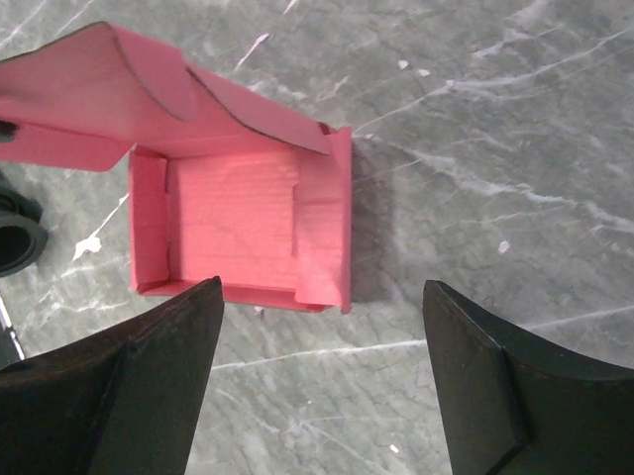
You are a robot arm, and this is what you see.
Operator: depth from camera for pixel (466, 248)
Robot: roughly 183 millimeters
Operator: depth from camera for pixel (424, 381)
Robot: roughly 194 millimeters
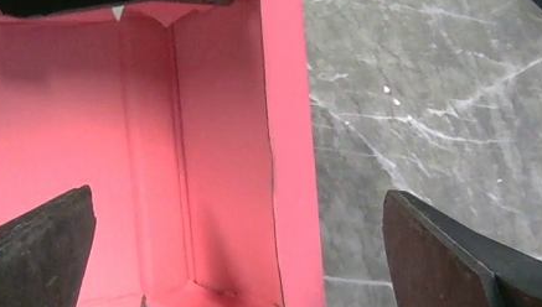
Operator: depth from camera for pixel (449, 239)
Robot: roughly 103 millimeters
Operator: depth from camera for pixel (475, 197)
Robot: roughly 360 millimeters
